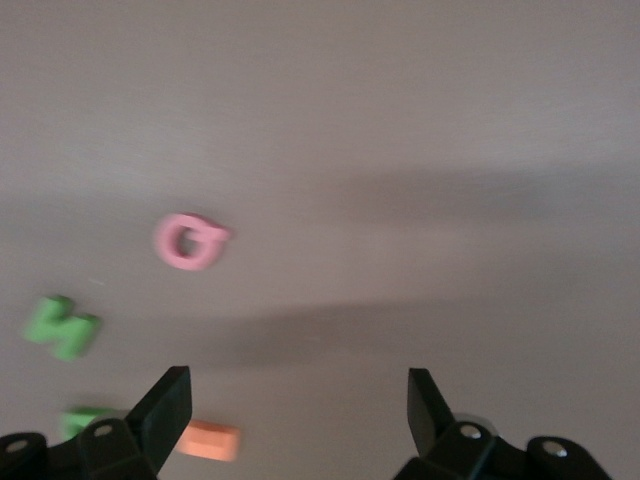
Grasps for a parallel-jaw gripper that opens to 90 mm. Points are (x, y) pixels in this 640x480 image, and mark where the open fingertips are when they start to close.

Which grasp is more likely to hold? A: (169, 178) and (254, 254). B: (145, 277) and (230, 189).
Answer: B

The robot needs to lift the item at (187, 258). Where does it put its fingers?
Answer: [[170, 197], [213, 281]]

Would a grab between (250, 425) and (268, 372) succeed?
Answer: No

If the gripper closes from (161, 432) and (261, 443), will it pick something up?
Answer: Yes

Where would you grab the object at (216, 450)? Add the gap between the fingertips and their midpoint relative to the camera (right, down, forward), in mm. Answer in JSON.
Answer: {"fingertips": [[207, 464], [216, 410]], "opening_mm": 41, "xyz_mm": [-73, 126, 251]}

